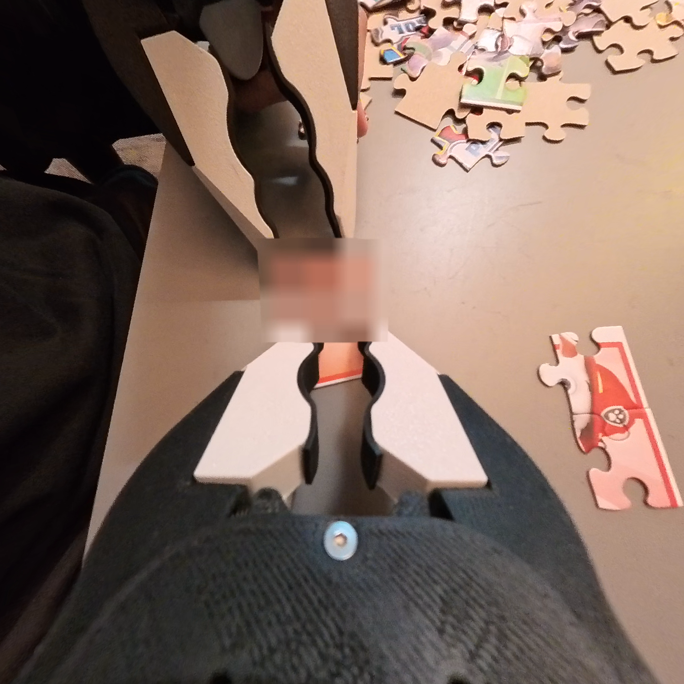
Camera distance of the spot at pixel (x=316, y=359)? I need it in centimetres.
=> 10.6 cm.
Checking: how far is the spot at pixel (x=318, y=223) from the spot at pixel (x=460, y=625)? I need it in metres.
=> 0.177 m.
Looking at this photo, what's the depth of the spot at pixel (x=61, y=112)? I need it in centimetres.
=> 25.3 cm.
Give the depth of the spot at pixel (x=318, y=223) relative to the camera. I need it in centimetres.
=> 17.4 cm.
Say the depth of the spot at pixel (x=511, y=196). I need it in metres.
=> 0.165 m.
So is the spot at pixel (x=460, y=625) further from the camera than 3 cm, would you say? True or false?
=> True.
